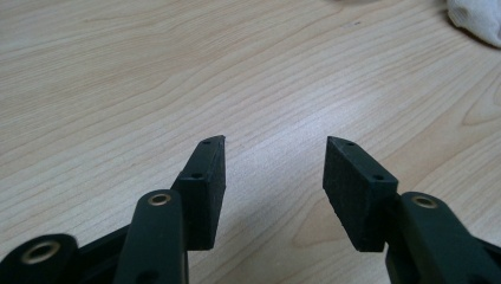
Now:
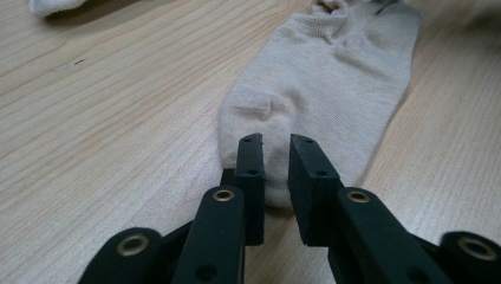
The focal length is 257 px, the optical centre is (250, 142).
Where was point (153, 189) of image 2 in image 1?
[437, 113]
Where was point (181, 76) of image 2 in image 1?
[436, 45]
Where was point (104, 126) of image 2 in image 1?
[390, 67]
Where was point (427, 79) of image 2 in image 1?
out of view
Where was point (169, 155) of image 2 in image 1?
[442, 95]
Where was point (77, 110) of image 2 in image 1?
[368, 54]
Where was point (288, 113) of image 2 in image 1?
out of view
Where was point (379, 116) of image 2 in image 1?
out of view
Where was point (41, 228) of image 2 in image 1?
[371, 118]
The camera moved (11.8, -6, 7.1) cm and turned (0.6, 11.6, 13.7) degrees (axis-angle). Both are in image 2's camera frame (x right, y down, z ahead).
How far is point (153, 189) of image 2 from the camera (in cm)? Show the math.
In image 1: (437, 113)
Lens distortion: small
With the camera's turn undone = (437, 113) rotated by (-0.6, -11.6, -13.7) degrees = (357, 86)
Disparity in x = 357 - 153 = 204 px
Pixels from centre = 357 - 250 = 107 px
Depth = (focal length * move right - pixels from centre * move ahead) / disparity = (257 * 11.8 - 107 * 7.1) / 204 = (3032.6 - 759.7) / 204 = 2272.9 / 204 = 11.1 cm
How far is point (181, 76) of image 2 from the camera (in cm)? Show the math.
In image 1: (436, 45)
Lens distortion: small
With the camera's turn undone = (436, 45) rotated by (-0.6, -11.6, -13.7) degrees = (342, 27)
Disparity in x = 342 - 181 = 161 px
Pixels from centre = 342 - 250 = 92 px
Depth = (focal length * move right - pixels from centre * move ahead) / disparity = (257 * 11.8 - 92 * 7.1) / 161 = (3032.6 - 653.2) / 161 = 2379.4 / 161 = 14.8 cm
